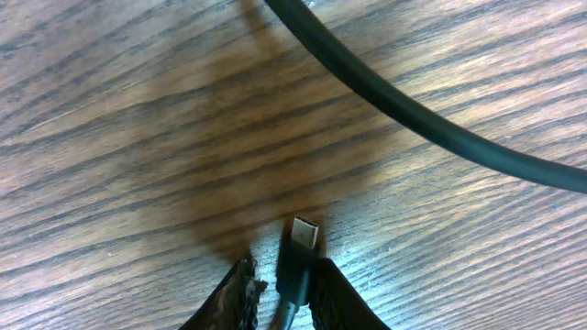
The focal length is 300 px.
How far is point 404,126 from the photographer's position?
86 millimetres

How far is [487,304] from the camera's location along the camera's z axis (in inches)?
4.41

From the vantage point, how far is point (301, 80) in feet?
0.26

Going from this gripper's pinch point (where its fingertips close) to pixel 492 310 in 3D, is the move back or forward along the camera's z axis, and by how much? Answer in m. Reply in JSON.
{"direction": "forward", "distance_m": 0.018}

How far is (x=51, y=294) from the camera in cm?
9.8

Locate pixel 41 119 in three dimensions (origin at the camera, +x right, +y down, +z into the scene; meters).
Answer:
(-0.067, -0.012, 0.079)

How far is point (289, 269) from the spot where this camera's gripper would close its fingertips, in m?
0.001

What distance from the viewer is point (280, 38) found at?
0.250 feet

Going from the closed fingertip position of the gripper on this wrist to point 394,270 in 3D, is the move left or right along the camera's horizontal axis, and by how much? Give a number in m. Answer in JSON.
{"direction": "right", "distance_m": 0.037}

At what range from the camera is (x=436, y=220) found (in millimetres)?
98

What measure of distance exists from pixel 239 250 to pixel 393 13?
82mm

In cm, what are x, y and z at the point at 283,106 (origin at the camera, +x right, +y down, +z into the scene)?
(-0.2, -1.6, 8.2)

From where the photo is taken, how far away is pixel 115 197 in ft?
0.29

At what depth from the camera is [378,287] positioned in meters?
0.11

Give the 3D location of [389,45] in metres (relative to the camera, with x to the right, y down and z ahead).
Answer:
(0.026, -0.031, 0.078)

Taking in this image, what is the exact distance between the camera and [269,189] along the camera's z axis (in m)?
0.09

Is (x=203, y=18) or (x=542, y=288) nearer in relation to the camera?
(x=203, y=18)

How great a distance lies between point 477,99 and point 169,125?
8.7cm

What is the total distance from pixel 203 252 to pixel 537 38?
11.5 cm

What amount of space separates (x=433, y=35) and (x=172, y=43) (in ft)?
0.22

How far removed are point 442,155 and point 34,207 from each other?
0.12 m

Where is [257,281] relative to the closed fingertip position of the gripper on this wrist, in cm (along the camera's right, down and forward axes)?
(-1.1, 0.5, 0.6)

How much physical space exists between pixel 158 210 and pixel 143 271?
0.02m

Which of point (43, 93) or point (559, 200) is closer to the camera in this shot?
point (43, 93)

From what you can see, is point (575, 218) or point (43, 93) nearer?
point (43, 93)
